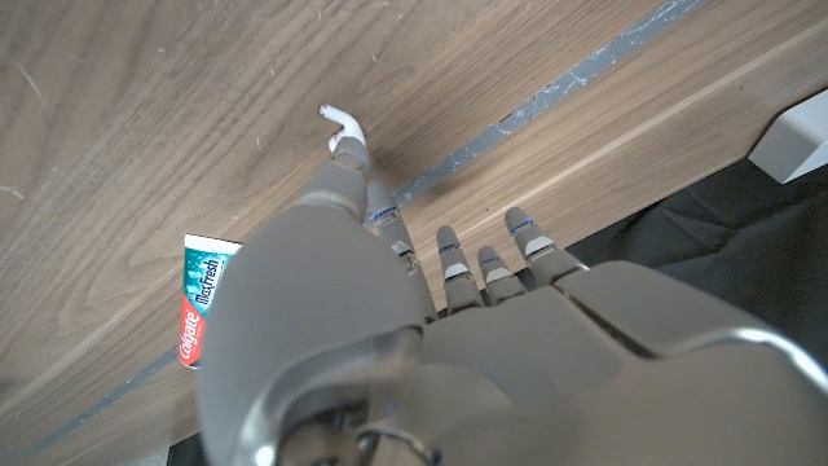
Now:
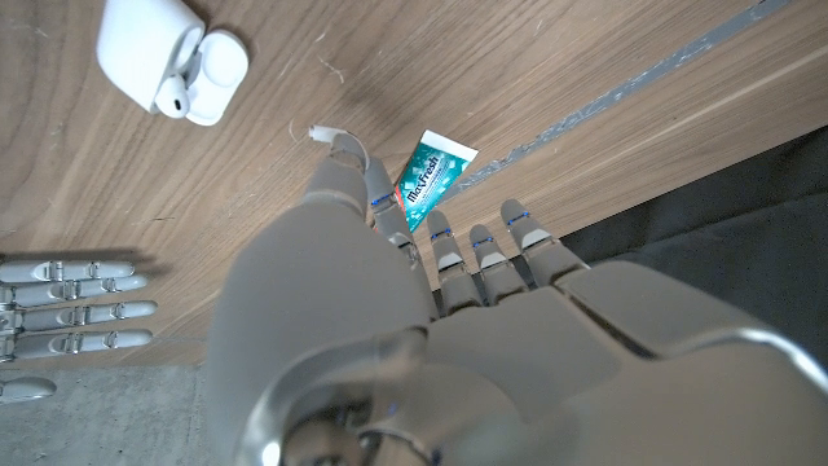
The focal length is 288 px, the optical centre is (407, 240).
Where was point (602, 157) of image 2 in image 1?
[432, 244]
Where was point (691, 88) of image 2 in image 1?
[484, 186]
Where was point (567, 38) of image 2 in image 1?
[304, 151]
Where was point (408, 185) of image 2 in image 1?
[190, 288]
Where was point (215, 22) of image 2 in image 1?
out of view
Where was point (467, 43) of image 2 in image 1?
[176, 158]
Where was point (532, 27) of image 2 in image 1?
[251, 143]
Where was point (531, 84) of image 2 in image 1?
[293, 190]
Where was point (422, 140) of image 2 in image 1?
[186, 245]
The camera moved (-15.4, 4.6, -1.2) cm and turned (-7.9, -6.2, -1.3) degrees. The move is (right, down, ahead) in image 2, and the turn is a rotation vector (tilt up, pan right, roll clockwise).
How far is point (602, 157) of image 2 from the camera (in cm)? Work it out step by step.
Same point in image 1: (432, 244)
Lens distortion: small
Without the rotation = (432, 244) rotated by (7.9, 6.2, 1.3) degrees = (465, 205)
Parallax in x = 465 - 602 = -137 px
Pixels from centre = 465 - 407 = 58 px
Depth = (focal length * move right - pixels from centre * move ahead) / parallax = (288 * (-15.4) - 58 * (-1.2)) / (-137) = (-4435.2 - (-69.6)) / (-137) = -4365.6 / (-137) = 31.9 cm
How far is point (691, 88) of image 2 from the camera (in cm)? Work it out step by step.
Same point in image 1: (484, 186)
Lens distortion: small, but non-square pixels can throw off triangulation
Depth by eye: about 25.8 cm
